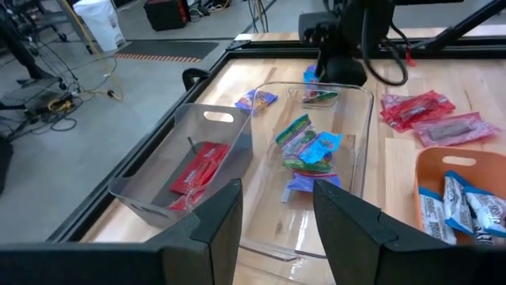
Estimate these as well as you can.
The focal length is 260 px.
Would lifting the orange tray near (478, 165) straight up in the picture leave it on the left side of the image? no
Should the operator aim the camera further left or right to push the red packet near (428, 106) out of the frame sooner? left
